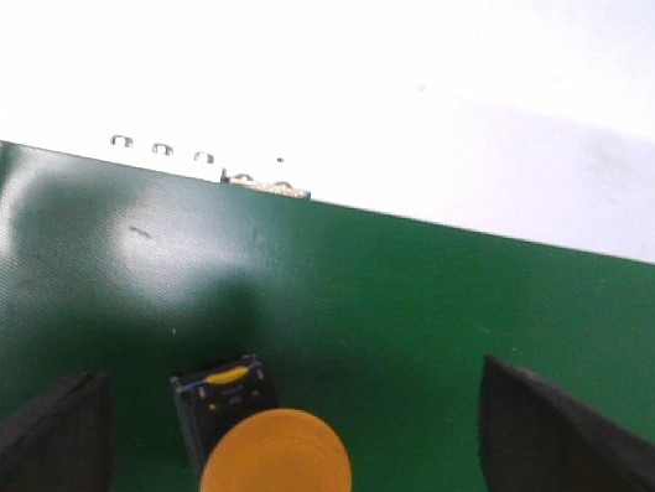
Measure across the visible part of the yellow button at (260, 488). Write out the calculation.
Physical size ≈ 3.9 cm
Endpoints: (201, 488), (351, 488)
Size in the image = 351 - 201 = 150 px
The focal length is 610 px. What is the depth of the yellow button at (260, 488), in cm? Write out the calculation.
Distance from the camera = focal length * physical size / size in the image = 610 * 3.9 / 150 = 15.9 cm
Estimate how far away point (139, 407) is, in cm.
21.0
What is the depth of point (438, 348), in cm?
24.5
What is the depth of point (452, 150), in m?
0.32
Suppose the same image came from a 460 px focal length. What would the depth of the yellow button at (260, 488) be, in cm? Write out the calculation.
Distance from the camera = focal length * physical size / size in the image = 460 * 3.9 / 150 = 12.0 cm
